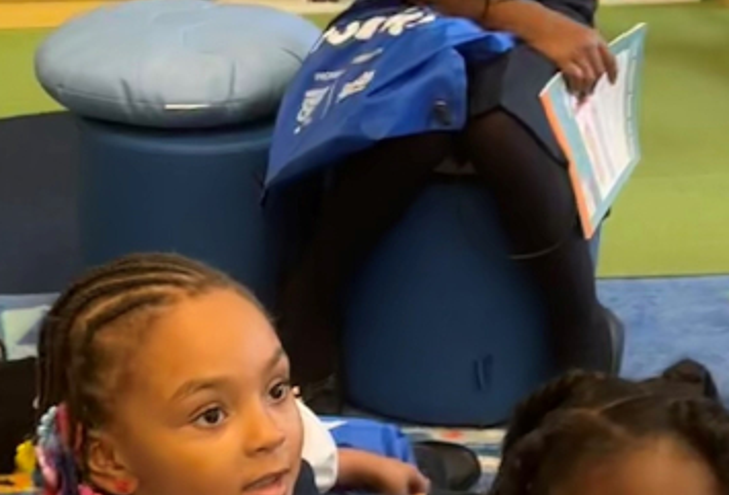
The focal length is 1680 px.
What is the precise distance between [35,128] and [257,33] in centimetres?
82

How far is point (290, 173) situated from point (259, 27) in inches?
13.0

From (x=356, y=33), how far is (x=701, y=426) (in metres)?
0.95

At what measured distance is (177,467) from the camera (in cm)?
112

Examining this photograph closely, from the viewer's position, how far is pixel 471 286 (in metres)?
1.90

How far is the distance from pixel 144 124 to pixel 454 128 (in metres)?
0.40

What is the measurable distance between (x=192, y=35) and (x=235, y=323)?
3.20ft

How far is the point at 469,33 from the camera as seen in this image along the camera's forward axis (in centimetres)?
183

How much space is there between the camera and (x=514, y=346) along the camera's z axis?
6.32 ft

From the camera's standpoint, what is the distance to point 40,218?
246 cm

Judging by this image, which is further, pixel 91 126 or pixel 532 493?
pixel 91 126

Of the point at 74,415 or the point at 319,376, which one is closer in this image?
the point at 74,415

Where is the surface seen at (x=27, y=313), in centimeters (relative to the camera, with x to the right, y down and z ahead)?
(-44, 9, 218)

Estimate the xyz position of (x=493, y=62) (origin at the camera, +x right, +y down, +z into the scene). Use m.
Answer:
(0.14, -0.20, 1.85)

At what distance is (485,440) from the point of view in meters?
1.93

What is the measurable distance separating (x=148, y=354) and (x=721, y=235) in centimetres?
150

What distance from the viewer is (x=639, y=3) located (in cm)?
346

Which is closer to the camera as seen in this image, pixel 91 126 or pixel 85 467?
pixel 85 467

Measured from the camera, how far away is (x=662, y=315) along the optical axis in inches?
86.9

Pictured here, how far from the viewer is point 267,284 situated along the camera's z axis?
2042mm

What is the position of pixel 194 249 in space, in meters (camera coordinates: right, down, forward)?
(-0.20, 0.00, 2.02)
